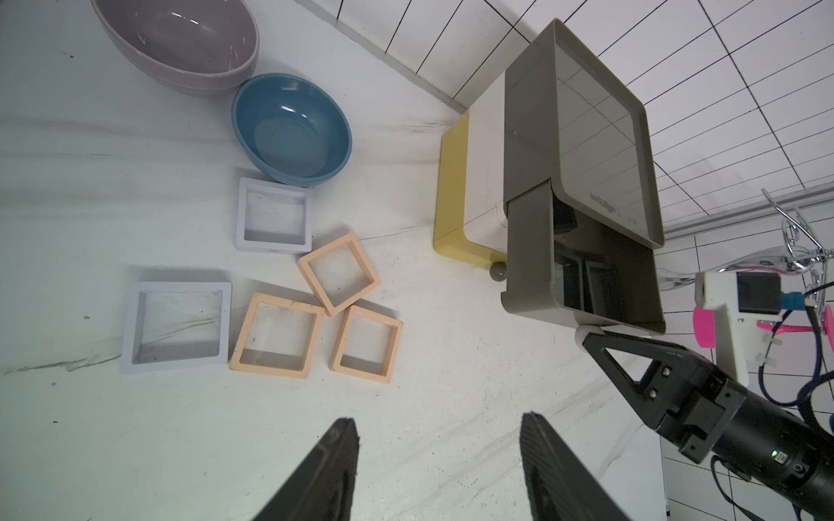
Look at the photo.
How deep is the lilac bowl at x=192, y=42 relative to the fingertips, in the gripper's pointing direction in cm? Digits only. 30.4
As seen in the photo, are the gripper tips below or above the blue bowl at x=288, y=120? below
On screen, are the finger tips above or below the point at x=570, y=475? above
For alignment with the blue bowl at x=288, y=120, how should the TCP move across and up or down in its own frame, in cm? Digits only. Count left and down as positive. 16.6, -7.2
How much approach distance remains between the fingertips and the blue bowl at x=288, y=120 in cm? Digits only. 31.4
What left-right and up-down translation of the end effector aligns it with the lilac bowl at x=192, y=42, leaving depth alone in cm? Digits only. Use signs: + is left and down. 24.6, -14.1
